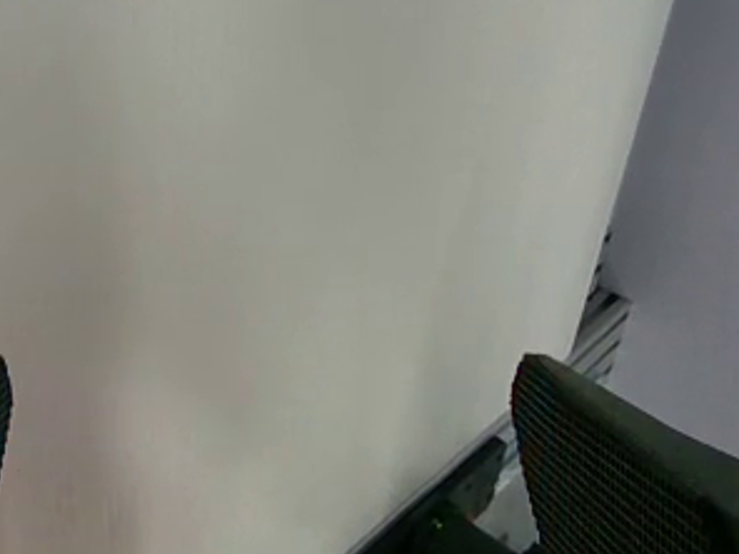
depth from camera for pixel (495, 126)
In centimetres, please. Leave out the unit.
51.5
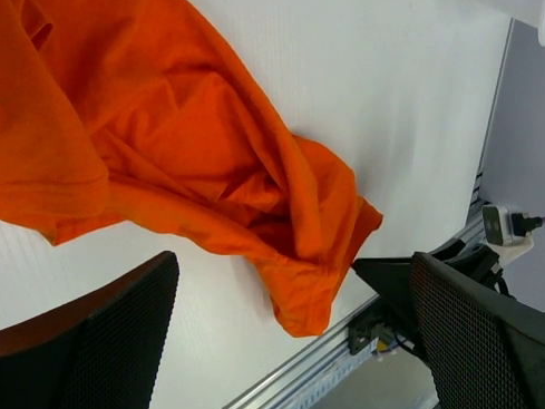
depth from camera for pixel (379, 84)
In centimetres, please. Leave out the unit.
44.7
